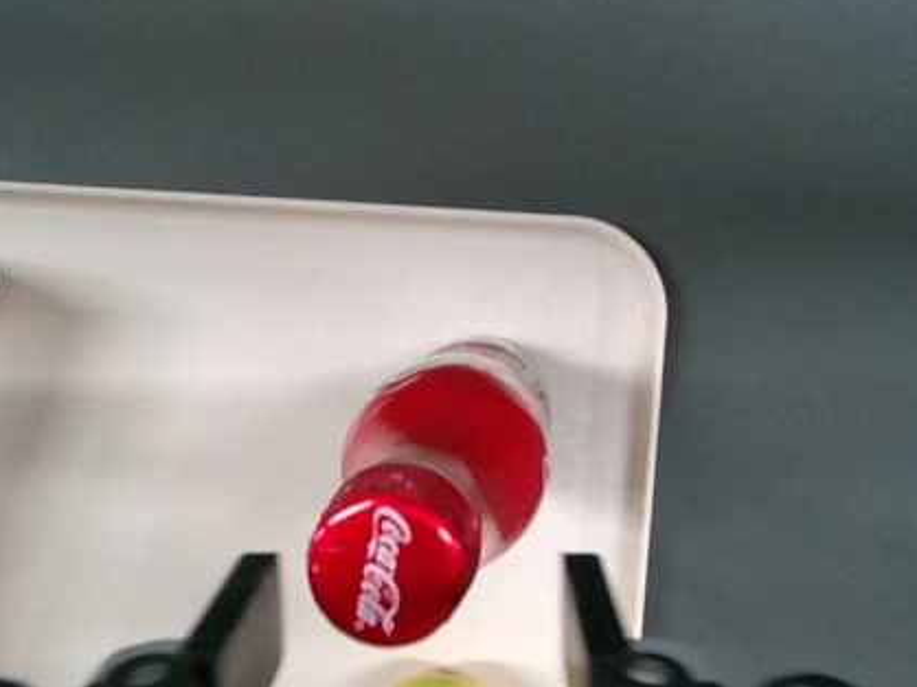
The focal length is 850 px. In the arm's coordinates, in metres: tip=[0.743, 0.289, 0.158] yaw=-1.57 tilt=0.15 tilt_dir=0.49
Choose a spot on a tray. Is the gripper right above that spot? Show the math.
Tray: at (185, 347)
Going straight down, the gripper lands at: (408, 594)
Error right in the picture ~ -0.113 m
Error up in the picture ~ 0.038 m
Picture right, in the arm's axes = (cos(yaw), sin(yaw)) = (cos(-1.57), sin(-1.57)) = (0.001, -1.000)
Picture up, in the arm's axes = (-sin(yaw), cos(yaw)) = (1.000, 0.001)
Move = error right * picture right + error up * picture up = -0.113 * (0.001, -1.000) + 0.038 * (1.000, 0.001) = (0.038, 0.113) m
Target = tip + move = (0.743, 0.289) + (0.038, 0.113) = (0.781, 0.402) m
Length of the move = sqrt(0.038**2 + 0.113**2) = 0.119 m
Lined up (within 0.02 m)? 0.119 >= 0.02, so no
